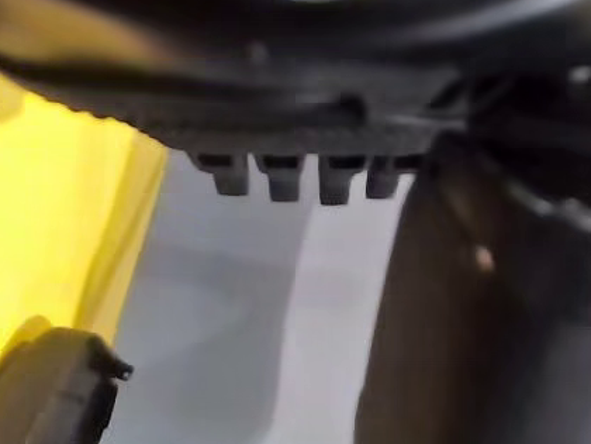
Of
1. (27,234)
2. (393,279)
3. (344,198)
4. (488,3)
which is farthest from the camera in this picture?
(27,234)

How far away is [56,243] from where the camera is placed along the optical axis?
14.61 inches

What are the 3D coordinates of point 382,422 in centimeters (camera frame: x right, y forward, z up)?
(1.4, 6.6, -3.2)

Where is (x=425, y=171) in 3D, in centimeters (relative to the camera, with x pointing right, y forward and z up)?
(1.9, 6.0, 0.7)

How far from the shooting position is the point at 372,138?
0.069 metres

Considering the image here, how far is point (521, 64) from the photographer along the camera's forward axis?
4.6 centimetres

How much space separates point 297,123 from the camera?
2.49 inches

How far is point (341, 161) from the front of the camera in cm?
10.4

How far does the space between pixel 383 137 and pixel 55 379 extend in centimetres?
31.9

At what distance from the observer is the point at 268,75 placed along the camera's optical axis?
1.90 inches

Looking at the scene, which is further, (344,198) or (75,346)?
(75,346)

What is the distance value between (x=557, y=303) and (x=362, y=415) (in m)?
0.046

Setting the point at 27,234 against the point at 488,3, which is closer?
the point at 488,3

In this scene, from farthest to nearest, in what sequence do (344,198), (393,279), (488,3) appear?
(344,198) → (393,279) → (488,3)

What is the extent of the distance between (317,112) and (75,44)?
0.029m

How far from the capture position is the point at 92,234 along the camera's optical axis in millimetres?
441

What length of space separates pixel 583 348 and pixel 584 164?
0.022m

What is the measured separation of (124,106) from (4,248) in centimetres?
29.3

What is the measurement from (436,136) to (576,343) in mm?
33

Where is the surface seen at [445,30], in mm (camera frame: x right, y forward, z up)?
(15, 43, 19)

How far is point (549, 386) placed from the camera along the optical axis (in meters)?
0.042

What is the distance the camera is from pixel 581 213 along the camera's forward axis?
0.040 meters
